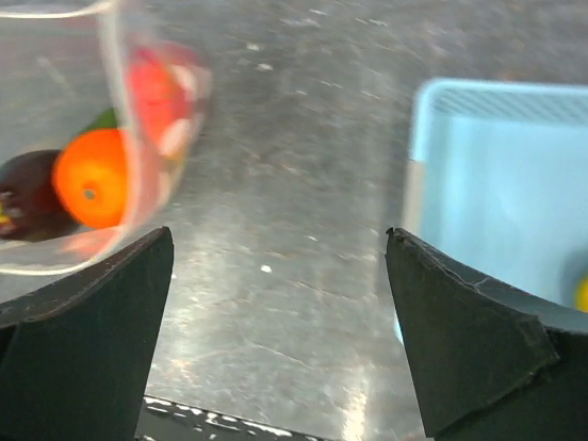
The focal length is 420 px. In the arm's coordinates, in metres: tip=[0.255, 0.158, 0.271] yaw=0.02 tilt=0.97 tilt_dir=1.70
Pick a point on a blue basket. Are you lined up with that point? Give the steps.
Blue basket: at (518, 186)
Spot straight below the gripper: (319, 222)
Error right in the image ≈ 0.184 m
Error up in the image ≈ 0.033 m
Image right, in the arm's axes = (cos(yaw), sin(yaw)) = (cos(0.02), sin(0.02)) = (1.000, 0.020)
Image up, in the arm's axes = (-sin(yaw), cos(yaw)) = (-0.020, 1.000)
Move = error right × image right + error up × image up = 0.184 × (1.000, 0.020) + 0.033 × (-0.020, 1.000) = (0.183, 0.037) m
Target = tip + move = (0.255, 0.158) + (0.183, 0.037) = (0.438, 0.195) m
Distance to move = √(0.183² + 0.037²) = 0.187 m
Lined up (within 0.02 m)? 0.187 ≥ 0.02, so no
